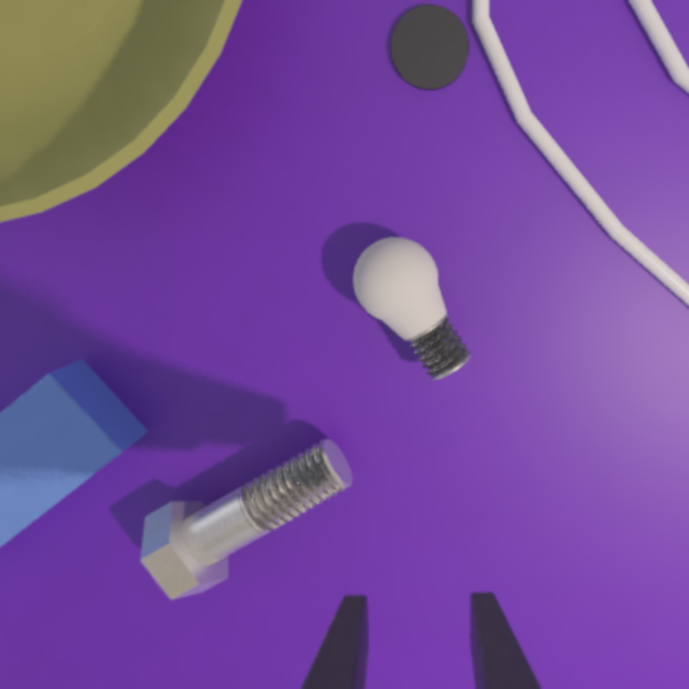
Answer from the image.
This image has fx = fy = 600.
What move in the plane perpendicular to the gripper's axis makes the tool tip face the coin @ (429, 46) head-on? In cm, please.
right 0.4 cm, up 11.6 cm
move needed by the fingertips to reach the block @ (42, 452), gripper frame
In cm, please.
left 10.4 cm, up 0.9 cm, forward 5.8 cm
Are the gripper fingertips closer than 4 cm to the bulb @ (409, 302)? Yes or no?
no
What's the left-right separation from the fingertips to the bolt @ (236, 520)? In cm, please.
left 5.1 cm
Where does the point at (2, 267) sit laterally compared with the fingertips? In cm, please.
left 11.9 cm
Based on the wrist camera, what up or down move of the end effector aligns it with the point at (243, 42)? In cm, please.
up 11.8 cm
